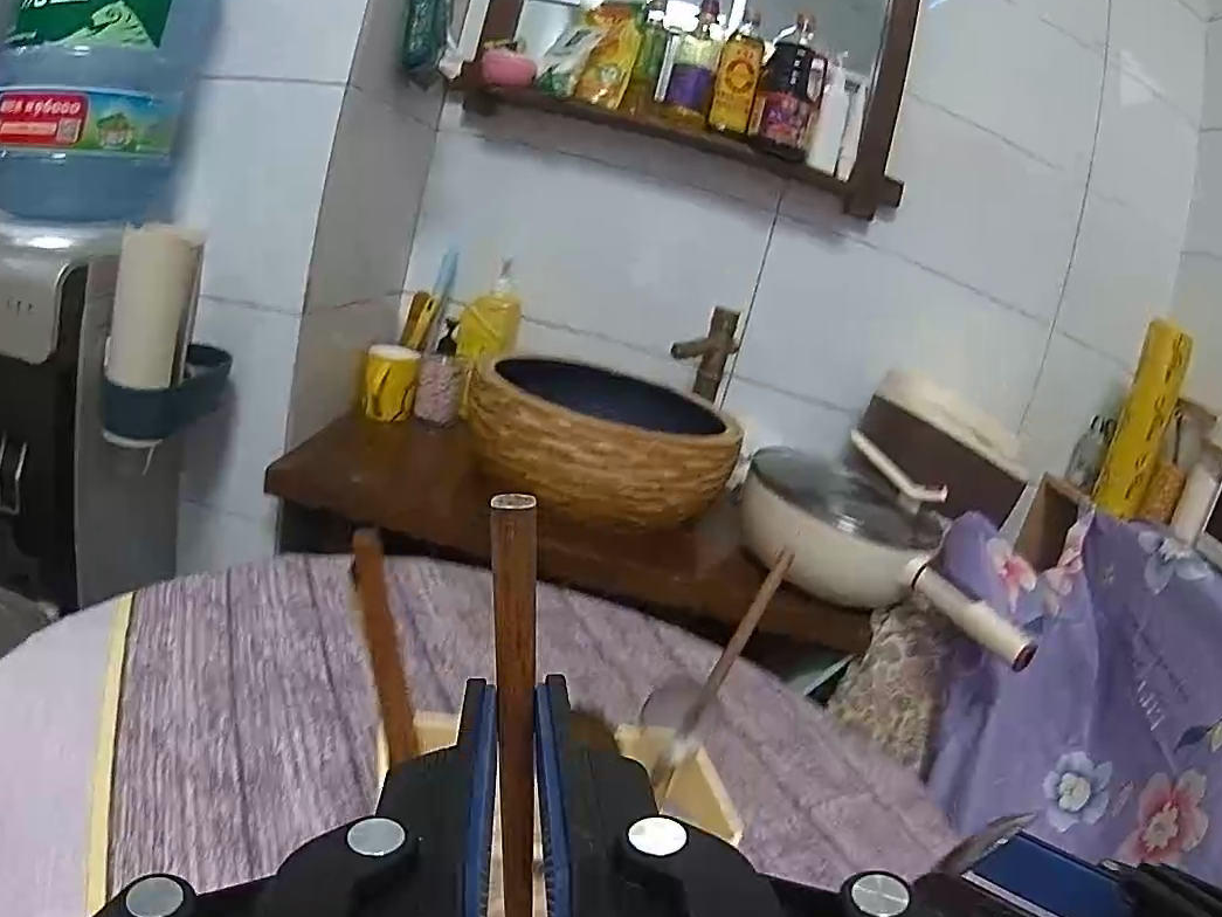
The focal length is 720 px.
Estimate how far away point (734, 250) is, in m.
1.112
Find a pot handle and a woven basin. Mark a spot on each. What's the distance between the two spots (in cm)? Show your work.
Pot handle: pixel (979, 620), depth ≈ 69.4 cm
Woven basin: pixel (608, 446), depth ≈ 82.1 cm
Offset across the image ≈ 46.9 cm
Depth offset = 82.1 − 69.4 = 12.7 cm
Total distance = √(offset across the image² + depth offset²) = √(46.9² + 12.7²) = 48.6 cm
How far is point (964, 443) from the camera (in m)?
0.919
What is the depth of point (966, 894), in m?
0.133
